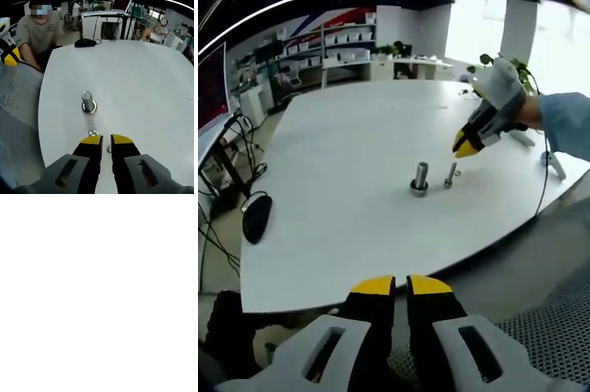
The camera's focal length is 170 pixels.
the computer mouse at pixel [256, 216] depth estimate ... 273 millimeters
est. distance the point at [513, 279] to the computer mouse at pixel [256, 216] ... 512 millimeters
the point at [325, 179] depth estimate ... 372 millimeters
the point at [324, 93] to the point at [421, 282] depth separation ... 757 millimeters
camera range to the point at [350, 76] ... 3797 millimeters
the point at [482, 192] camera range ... 354 millimeters
